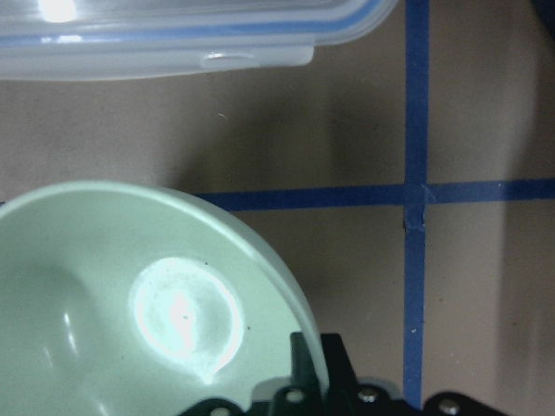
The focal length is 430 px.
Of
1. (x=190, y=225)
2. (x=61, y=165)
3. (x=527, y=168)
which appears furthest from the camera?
(x=61, y=165)

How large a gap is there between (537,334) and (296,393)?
0.17 metres

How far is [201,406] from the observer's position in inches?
4.25

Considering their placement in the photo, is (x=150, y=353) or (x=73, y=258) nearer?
(x=73, y=258)

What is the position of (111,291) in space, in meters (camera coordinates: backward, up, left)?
(-0.195, -0.037, 0.075)

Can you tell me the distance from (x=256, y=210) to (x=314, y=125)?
51 millimetres

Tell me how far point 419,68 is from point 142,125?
0.430ft

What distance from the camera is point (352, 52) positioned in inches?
7.44

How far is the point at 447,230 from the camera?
20.7 centimetres

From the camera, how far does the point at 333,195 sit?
20.8 cm

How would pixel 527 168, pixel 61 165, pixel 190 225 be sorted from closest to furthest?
pixel 190 225 → pixel 527 168 → pixel 61 165

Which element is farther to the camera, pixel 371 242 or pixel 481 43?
pixel 371 242

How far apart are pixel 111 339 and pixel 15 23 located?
15.4 cm

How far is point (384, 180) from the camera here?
0.20 metres

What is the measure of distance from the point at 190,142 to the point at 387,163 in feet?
0.31

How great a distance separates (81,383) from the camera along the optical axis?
18.7 centimetres

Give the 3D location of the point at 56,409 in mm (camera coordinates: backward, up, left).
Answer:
(-178, -83, 91)

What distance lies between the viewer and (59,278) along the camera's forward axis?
18.1 centimetres

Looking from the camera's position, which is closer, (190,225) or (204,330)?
(190,225)

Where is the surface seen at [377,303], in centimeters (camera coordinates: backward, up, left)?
(-22.2, -4.9, -5.2)

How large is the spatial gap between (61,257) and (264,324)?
0.09 meters

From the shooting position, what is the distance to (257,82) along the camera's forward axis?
0.647 feet

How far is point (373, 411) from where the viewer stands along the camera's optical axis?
0.346 feet
